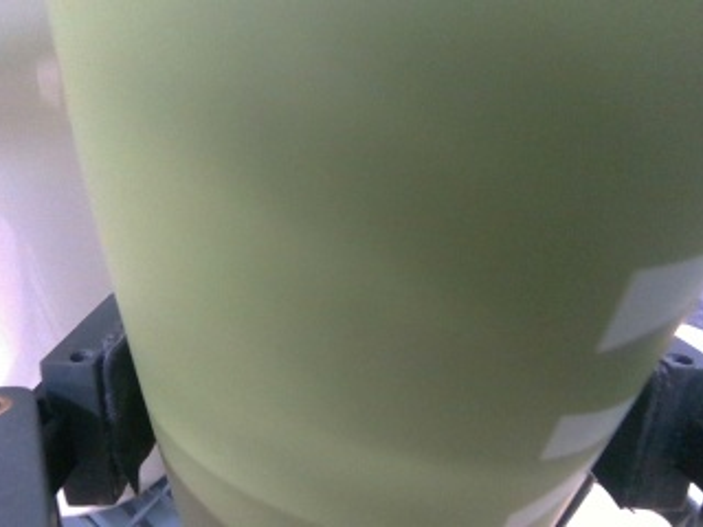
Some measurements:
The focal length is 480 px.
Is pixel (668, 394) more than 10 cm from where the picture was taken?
No
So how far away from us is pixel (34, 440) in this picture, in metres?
0.054 m
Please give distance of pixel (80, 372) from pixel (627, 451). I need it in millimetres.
81 mm
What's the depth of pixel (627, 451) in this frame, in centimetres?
7.6 cm
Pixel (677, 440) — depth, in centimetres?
7.4 cm
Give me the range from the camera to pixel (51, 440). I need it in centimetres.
6.0 cm
